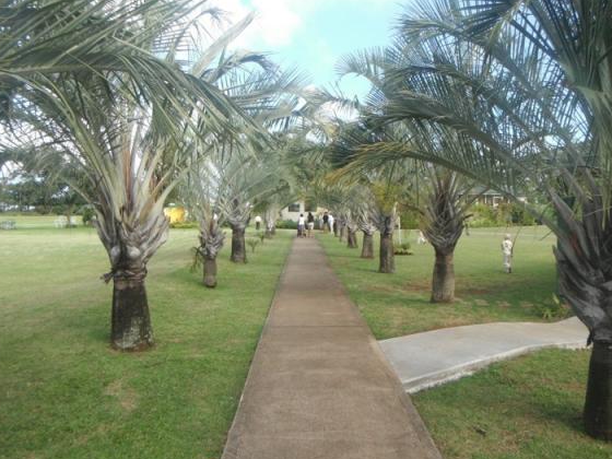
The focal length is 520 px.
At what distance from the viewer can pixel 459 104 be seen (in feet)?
15.4

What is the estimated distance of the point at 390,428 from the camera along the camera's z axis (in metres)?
4.11

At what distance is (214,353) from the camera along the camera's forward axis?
6646 mm

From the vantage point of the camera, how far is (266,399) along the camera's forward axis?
189 inches

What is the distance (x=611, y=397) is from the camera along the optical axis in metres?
3.98

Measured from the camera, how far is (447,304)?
10.2 meters

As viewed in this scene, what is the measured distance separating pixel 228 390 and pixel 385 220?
1123cm

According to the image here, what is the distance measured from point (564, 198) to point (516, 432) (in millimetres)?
2296

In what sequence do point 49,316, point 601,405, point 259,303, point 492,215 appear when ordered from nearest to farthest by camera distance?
point 601,405 < point 49,316 < point 259,303 < point 492,215

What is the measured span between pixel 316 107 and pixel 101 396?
22.4 ft

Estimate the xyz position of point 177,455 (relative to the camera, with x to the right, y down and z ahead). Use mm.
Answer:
(-934, 1641, 3811)

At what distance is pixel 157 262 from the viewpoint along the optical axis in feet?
62.6

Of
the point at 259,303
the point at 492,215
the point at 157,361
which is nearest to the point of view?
the point at 157,361

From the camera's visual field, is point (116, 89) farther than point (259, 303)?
No

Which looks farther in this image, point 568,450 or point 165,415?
point 165,415

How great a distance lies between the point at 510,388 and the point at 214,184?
29.9ft

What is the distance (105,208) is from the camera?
6520mm

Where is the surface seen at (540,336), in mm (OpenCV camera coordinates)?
(3301, 1499, 7257)

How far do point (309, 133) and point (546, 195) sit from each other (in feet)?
29.6

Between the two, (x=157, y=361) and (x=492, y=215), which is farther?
(x=492, y=215)

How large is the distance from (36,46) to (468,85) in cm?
355

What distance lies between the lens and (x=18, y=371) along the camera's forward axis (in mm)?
5880

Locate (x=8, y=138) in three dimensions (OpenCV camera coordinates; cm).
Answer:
(-268, -82, 469)
